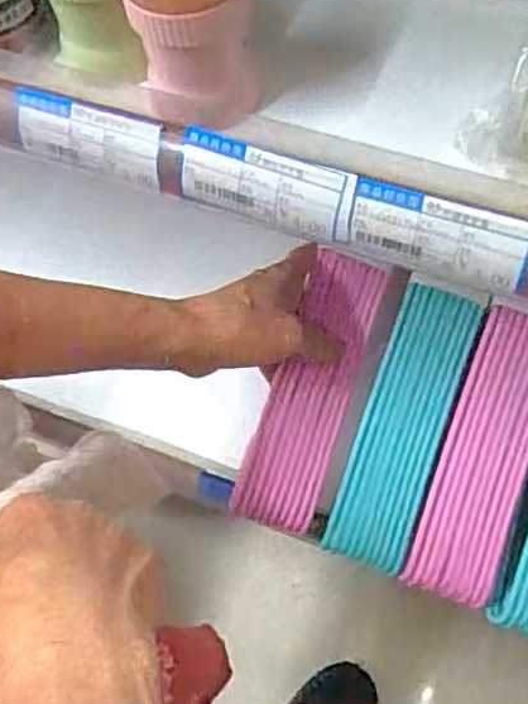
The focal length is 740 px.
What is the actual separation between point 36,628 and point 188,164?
0.205 meters

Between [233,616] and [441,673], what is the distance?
7.75 inches

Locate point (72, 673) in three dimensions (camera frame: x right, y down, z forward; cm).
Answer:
(-5.8, 9.7, 24.6)

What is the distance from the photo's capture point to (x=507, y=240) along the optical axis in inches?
12.20

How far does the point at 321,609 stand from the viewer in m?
0.720

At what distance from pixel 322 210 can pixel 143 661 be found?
195 millimetres

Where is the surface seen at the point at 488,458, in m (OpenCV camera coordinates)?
(0.152, 0.071, 0.499)

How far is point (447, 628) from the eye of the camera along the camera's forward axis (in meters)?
0.711

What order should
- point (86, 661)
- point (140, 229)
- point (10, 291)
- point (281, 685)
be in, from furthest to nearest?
point (140, 229) > point (281, 685) > point (10, 291) > point (86, 661)

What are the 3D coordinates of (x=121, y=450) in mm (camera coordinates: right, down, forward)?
(-78, 53, 430)

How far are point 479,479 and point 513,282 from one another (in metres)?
0.216

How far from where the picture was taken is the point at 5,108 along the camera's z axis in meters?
0.378

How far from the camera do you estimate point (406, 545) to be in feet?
1.673

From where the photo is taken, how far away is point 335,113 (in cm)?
35.1

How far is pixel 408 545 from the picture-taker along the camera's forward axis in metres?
0.509

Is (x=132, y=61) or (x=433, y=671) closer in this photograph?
(x=132, y=61)

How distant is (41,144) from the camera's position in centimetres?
38.4

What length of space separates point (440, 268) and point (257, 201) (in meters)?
0.092

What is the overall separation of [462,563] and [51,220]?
579 mm

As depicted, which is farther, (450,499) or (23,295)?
(450,499)

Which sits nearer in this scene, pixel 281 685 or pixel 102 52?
pixel 102 52

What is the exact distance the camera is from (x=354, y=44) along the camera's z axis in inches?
14.70

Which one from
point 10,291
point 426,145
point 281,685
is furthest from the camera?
point 281,685
